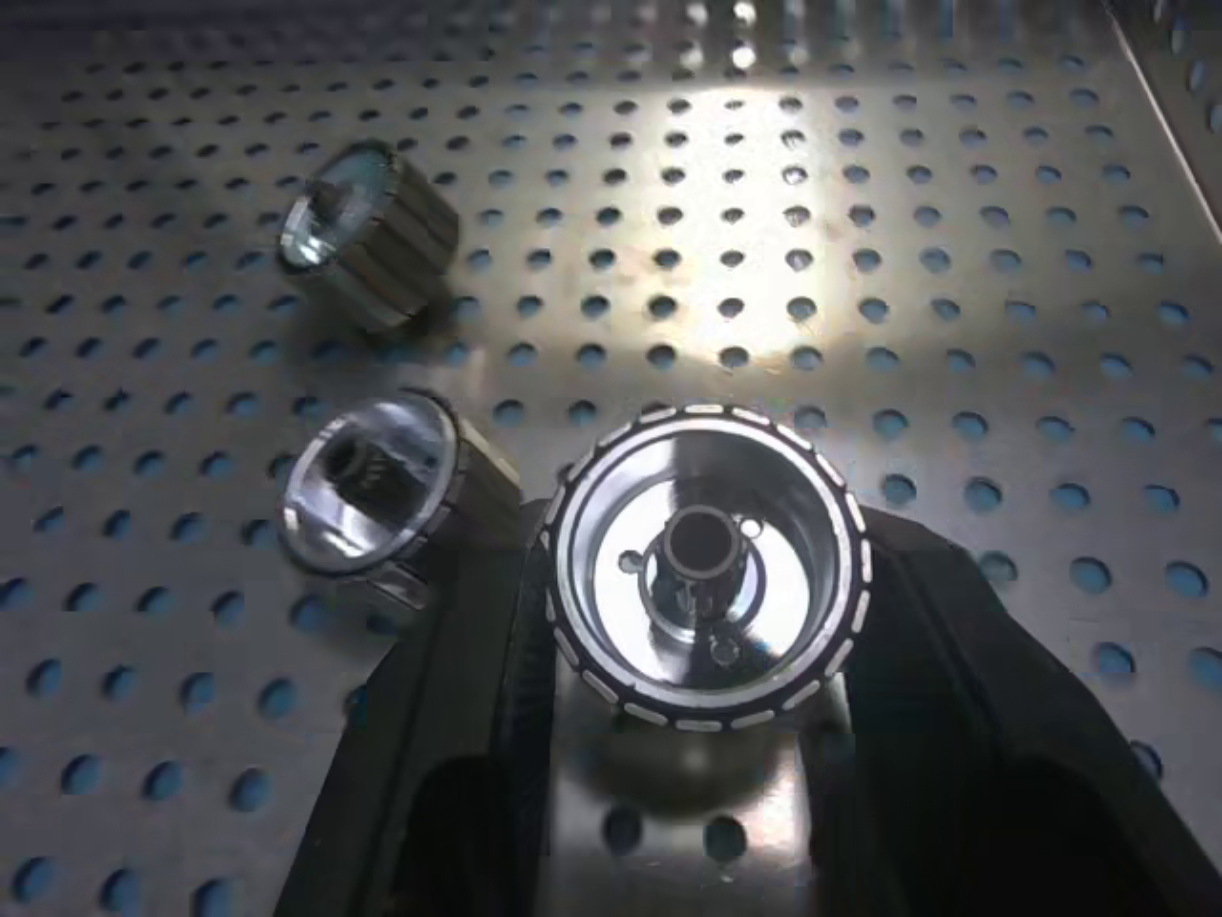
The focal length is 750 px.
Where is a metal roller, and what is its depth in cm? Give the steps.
Location: (371, 234)
Edge pixels: (316, 299), (429, 186)
Span in the image = sqrt((429 - 316)**2 + (299 - 186)**2) = 160 px
Physical span ~ 3.6 cm
Depth = focal length * physical span / span in the image = 750 * 3.6 / 160 = 16.9 cm
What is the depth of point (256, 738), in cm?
12.8
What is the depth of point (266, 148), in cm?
23.0
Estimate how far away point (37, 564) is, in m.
0.154
